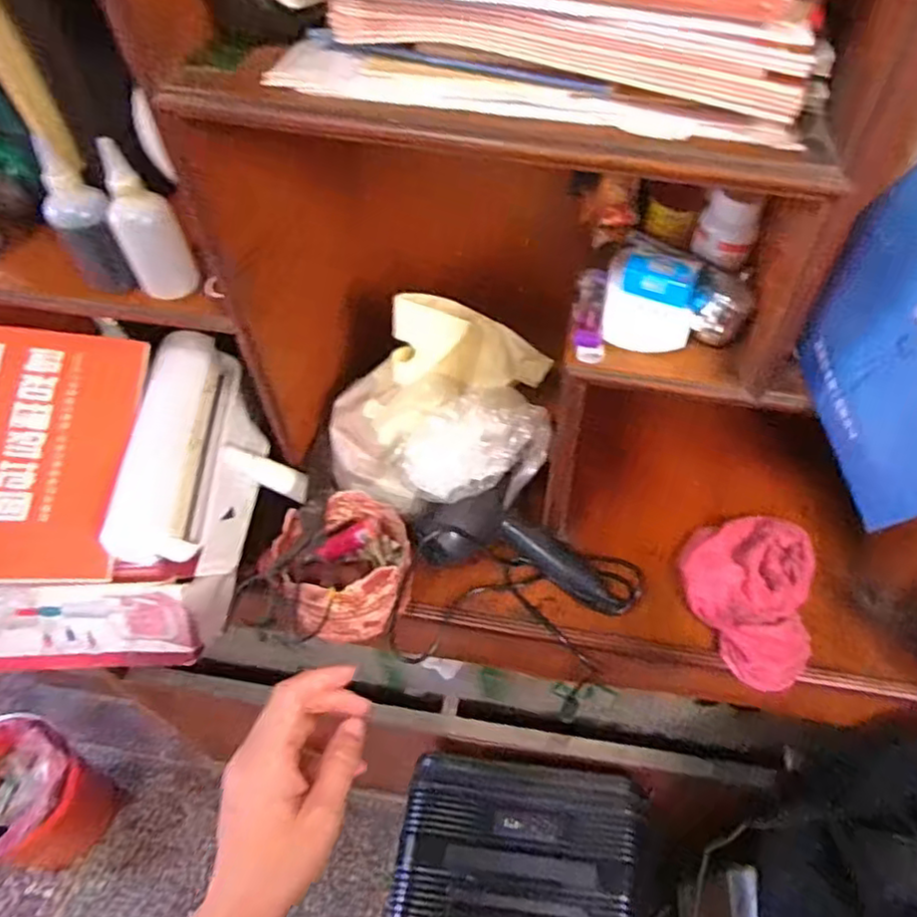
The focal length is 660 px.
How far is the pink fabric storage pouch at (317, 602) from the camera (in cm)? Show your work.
Endpoints: (256, 564), (411, 564)
Real size ≈ 15.3 cm
Size in the image = 411 − 256 = 155 px
Depth = focal length × real size ÷ size in the image = 660 × 15.3 ÷ 155 = 65.1 cm
